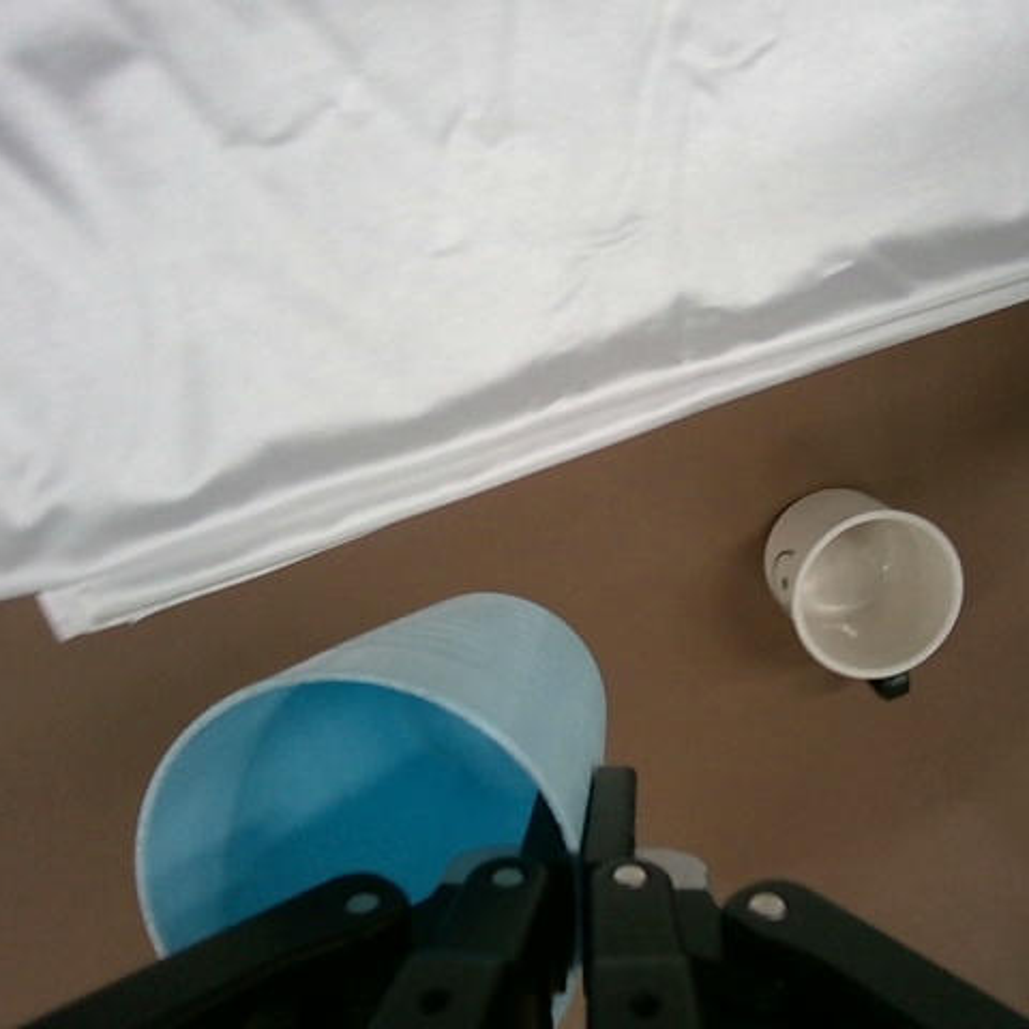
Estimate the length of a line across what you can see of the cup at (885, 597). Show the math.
Actual span ≈ 11.3 cm
Opposite edges: (766, 548), (952, 625)
Span in pixels = √((952 − 766)² + (625 − 548)²) = 201 px
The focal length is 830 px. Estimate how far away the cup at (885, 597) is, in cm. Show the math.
Distance from the camera = focal length × actual span / span in pixels = 830 × 11.3 / 201 = 46.7 cm
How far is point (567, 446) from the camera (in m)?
0.487
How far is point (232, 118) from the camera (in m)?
0.437
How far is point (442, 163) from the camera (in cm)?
45.2
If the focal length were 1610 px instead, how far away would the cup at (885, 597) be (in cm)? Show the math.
Distance from the camera = focal length × actual span / span in pixels = 1610 × 11.3 / 201 = 90.5 cm
